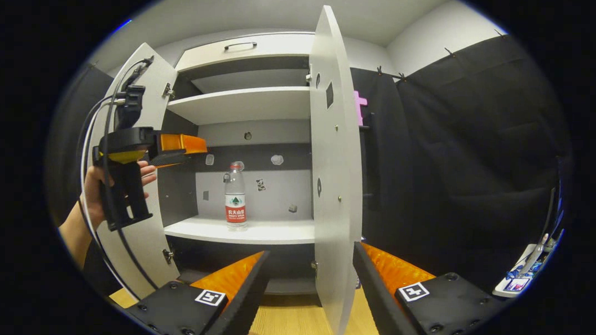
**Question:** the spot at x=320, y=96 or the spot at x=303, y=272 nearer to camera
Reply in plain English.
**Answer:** From the camera's viewpoint, the closer of the spot at x=320, y=96 and the spot at x=303, y=272 is the spot at x=320, y=96.

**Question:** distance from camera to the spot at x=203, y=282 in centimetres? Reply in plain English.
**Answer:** The camera sees the spot at x=203, y=282 at a depth of 8.0 centimetres.

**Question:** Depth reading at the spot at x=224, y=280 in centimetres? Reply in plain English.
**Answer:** The distance from the camera to the spot at x=224, y=280 is 8.8 centimetres.

